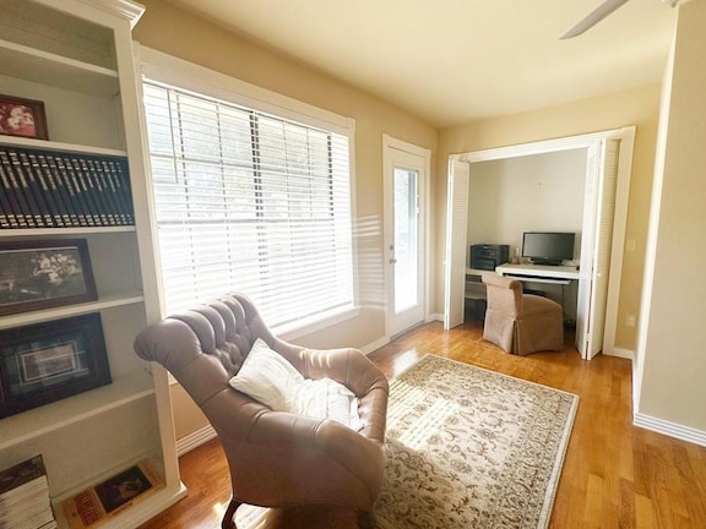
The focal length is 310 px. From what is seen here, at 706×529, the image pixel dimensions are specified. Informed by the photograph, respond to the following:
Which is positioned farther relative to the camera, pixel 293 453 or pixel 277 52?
pixel 277 52

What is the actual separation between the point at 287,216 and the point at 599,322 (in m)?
3.02

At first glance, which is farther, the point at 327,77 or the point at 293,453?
the point at 327,77

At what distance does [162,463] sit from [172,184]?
4.70 feet

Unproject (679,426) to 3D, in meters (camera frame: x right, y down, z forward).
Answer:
(1.97, 0.98, 1.92)

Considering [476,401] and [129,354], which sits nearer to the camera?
[129,354]

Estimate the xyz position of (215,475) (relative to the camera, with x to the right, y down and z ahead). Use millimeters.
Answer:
(-746, 1141, 1679)

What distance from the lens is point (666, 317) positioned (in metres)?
1.88

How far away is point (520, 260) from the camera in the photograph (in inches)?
164

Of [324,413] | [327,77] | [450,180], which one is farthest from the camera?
[450,180]

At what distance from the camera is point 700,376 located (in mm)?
1835

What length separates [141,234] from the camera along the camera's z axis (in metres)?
1.31

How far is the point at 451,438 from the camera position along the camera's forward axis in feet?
6.26

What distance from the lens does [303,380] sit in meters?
1.67

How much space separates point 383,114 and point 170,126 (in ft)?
6.45

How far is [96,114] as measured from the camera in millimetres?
1397

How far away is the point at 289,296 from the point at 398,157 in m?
1.88

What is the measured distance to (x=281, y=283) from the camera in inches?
90.2

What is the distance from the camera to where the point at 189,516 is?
1.44 meters

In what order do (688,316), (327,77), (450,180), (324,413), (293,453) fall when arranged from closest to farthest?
1. (293,453)
2. (324,413)
3. (688,316)
4. (327,77)
5. (450,180)

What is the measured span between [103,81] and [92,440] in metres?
1.63

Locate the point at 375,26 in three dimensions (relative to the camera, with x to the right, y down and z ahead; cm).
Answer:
(13, -138, 180)

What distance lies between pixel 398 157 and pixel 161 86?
220cm
